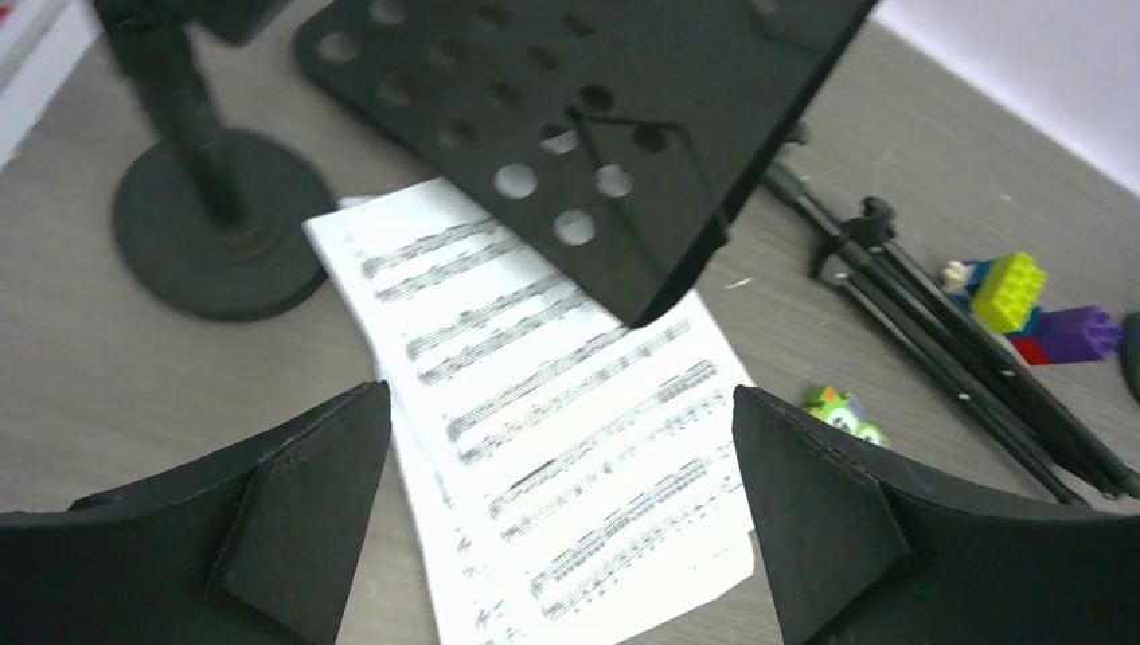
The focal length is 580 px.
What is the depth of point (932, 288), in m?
0.432
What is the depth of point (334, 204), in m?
0.330
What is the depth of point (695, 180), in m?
0.354
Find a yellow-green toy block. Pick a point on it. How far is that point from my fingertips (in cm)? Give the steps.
Where the fingertips would meet: pixel (560, 396), depth ≈ 14.9 cm
Yellow-green toy block: pixel (1007, 294), depth ≈ 44.2 cm
Forward = object depth - fingertip depth = 44.2 - 14.9 = 29.3 cm
Right of the fingertips ≈ 34.0 cm
Down from the fingertips ≈ -4.2 cm
Straight-line distance = √(forward² + right² + down²) = √(29.3² + 34.0² + (-4.2)²) = 45.1 cm
